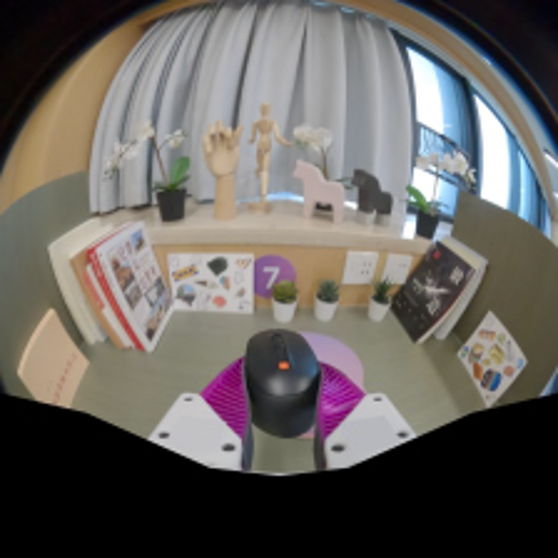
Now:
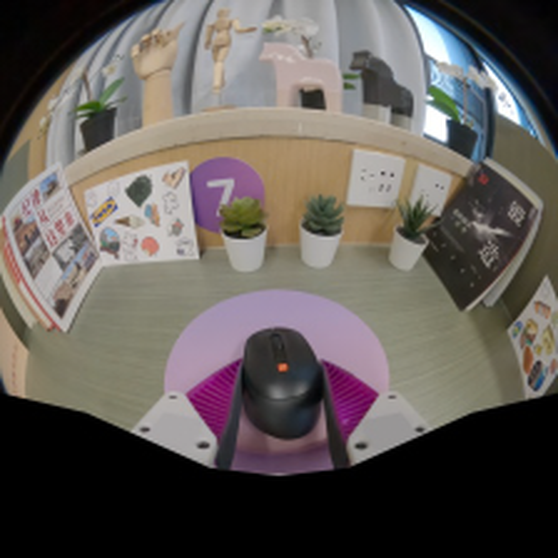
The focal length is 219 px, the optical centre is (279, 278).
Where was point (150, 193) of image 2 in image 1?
[226, 268]
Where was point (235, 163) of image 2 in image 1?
[281, 259]
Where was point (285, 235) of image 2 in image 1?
[304, 301]
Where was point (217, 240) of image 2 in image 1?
[265, 302]
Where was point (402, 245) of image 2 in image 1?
[374, 306]
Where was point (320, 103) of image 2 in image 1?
[330, 211]
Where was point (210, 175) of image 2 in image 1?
[266, 264]
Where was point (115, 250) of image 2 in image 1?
[190, 300]
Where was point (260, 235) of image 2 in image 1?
[293, 302]
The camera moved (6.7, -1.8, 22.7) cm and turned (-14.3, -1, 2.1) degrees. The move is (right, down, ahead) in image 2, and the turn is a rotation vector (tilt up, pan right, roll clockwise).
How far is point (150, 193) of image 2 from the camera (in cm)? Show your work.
In image 1: (226, 268)
Lens distortion: too large to triangulate
Depth by eye ~ 25.7 cm
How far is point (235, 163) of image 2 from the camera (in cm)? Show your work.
In image 1: (281, 259)
Lens distortion: too large to triangulate
Depth by eye ~ 25.5 cm
